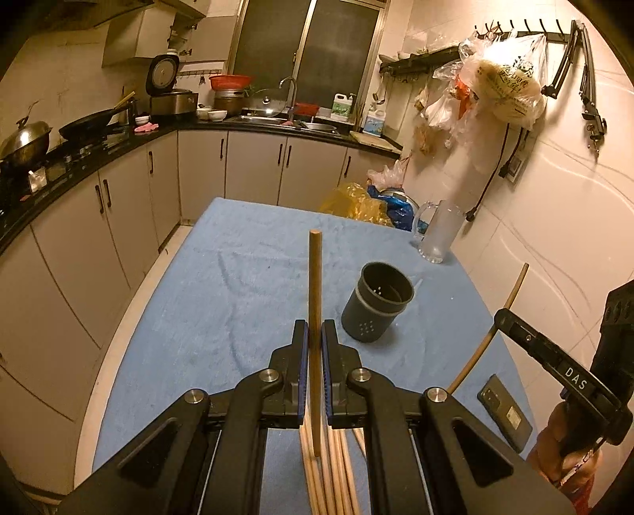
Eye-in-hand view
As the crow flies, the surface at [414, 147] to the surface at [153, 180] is 147.4 centimetres.
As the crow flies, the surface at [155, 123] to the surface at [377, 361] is 170.0 centimetres.
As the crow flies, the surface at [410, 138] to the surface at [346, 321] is 130.8 centimetres.
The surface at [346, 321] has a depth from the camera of 36.7 centimetres.
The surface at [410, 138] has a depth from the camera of 122.7 centimetres.
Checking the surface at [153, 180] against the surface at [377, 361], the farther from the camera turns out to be the surface at [153, 180].
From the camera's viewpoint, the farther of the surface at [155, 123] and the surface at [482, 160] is the surface at [155, 123].
